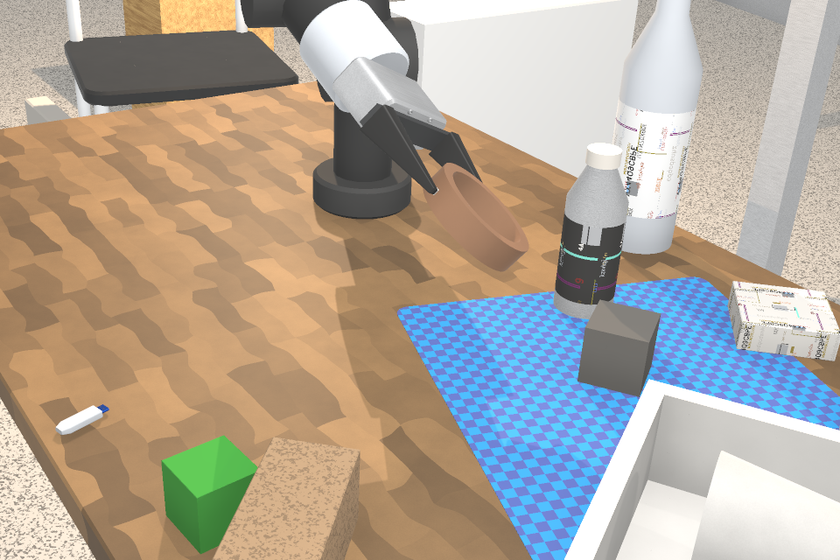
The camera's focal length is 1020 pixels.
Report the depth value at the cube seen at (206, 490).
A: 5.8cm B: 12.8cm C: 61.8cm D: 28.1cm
C
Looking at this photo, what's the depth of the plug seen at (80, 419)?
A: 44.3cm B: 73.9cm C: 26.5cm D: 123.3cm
B
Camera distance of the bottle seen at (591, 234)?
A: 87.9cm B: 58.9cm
A
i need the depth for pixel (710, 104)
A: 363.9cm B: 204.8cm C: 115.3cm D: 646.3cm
A
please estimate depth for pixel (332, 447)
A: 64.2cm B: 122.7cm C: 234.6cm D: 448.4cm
A
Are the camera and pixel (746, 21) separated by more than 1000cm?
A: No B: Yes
A
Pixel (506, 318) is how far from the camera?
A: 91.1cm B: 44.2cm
A
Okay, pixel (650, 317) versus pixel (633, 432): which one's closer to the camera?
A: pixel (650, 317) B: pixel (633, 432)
B
